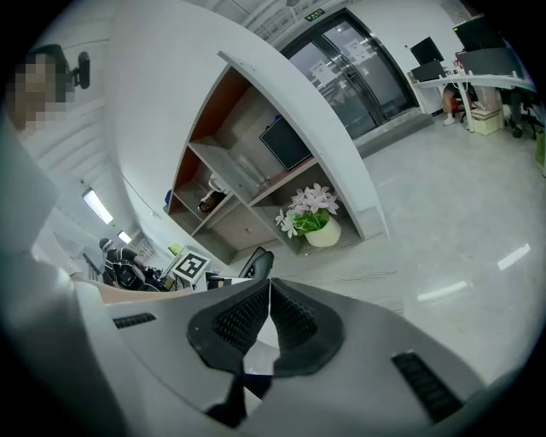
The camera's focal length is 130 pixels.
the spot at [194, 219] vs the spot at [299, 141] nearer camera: the spot at [299, 141]
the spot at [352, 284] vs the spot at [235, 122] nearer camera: the spot at [352, 284]
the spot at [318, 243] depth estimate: 43.5 cm
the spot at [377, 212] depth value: 36.9 cm
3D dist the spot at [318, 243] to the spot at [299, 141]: 33.1 cm
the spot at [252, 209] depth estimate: 41.3 cm
